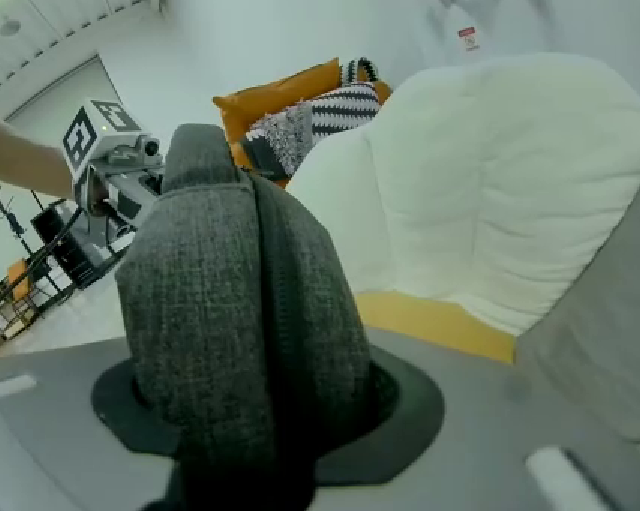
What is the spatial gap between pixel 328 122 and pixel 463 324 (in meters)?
0.606

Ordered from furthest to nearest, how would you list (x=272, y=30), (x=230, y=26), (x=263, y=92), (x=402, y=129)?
(x=230, y=26)
(x=272, y=30)
(x=263, y=92)
(x=402, y=129)

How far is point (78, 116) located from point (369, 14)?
3.124 ft

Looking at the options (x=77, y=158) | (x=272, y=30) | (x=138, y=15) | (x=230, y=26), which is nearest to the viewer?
(x=77, y=158)

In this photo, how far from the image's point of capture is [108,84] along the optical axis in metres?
1.511

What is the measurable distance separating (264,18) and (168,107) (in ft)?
6.422

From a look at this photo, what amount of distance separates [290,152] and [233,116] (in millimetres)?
221

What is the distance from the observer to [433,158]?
32.6 cm

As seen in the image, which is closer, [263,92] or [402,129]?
[402,129]

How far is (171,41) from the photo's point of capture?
1617 millimetres

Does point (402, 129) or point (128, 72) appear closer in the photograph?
point (402, 129)

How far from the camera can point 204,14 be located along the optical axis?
1.089 m

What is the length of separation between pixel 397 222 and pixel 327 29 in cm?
94.5

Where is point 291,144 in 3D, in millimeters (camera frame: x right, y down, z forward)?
(-71, -304, 570)

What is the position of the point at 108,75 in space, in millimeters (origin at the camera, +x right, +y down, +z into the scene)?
(-2519, -2123, 1419)

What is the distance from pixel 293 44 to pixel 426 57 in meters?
0.947

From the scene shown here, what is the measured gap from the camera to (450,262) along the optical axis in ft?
1.215

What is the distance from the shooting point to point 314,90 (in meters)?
0.663

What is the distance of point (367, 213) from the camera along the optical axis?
0.452m

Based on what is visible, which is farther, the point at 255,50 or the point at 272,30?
the point at 255,50

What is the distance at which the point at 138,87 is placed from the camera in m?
1.670

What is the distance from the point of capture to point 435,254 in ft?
1.262

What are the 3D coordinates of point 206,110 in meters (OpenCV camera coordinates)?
(-1.374, -1.789, 2.179)
